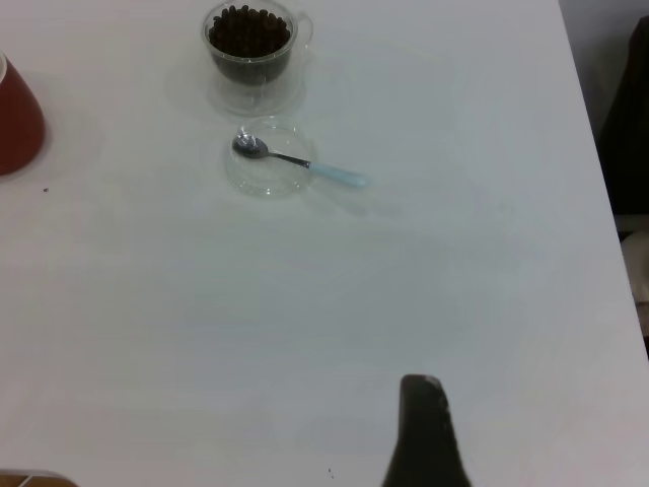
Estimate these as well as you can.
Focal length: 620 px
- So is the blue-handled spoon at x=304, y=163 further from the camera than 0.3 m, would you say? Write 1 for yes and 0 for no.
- 1
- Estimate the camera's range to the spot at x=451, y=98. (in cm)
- Around 62.4 cm.
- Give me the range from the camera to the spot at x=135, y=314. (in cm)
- Around 49.5 cm.
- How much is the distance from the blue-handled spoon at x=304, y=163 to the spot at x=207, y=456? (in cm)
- Around 27.2 cm.
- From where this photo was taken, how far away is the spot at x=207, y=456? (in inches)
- Around 17.4 in.
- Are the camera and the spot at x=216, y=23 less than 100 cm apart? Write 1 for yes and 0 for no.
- 1
